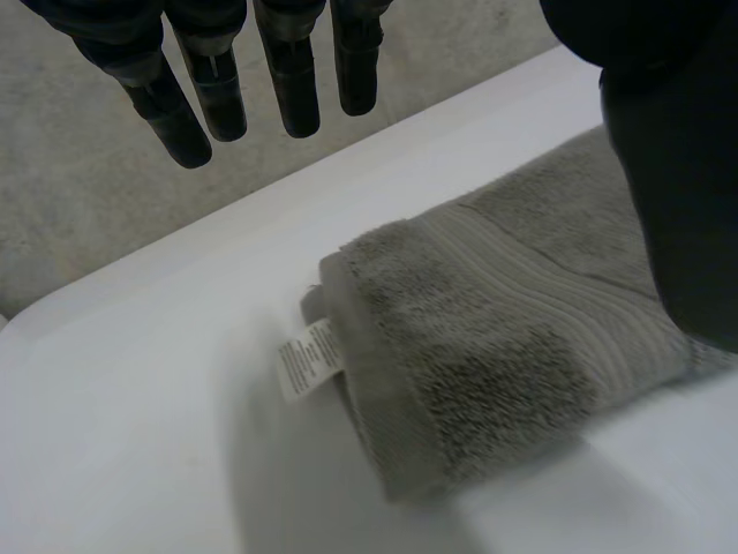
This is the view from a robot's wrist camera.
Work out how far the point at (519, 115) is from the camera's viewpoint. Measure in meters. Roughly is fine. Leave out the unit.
0.47
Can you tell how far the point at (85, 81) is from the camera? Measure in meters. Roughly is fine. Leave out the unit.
0.50
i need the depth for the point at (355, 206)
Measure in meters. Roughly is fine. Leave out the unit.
0.41
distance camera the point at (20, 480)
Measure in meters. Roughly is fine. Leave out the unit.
0.24
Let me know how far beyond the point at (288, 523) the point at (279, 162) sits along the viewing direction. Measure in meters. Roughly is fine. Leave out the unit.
0.45
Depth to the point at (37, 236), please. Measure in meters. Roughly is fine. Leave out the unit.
0.54
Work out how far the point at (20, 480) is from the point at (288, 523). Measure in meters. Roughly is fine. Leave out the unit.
0.18
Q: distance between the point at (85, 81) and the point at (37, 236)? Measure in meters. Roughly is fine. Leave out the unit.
0.19
